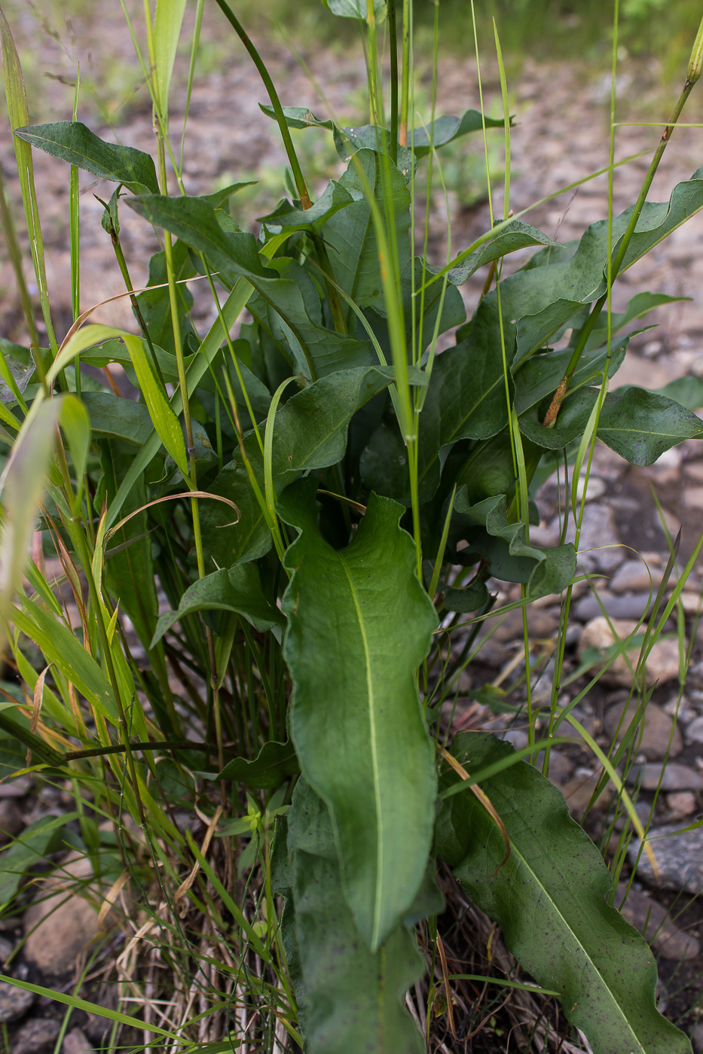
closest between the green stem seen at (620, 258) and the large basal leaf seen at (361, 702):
the large basal leaf
